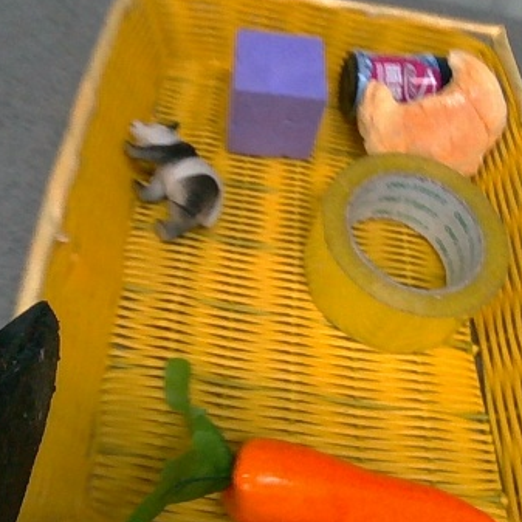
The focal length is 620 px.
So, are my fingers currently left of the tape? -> Yep.
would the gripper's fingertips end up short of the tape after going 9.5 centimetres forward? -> Yep.
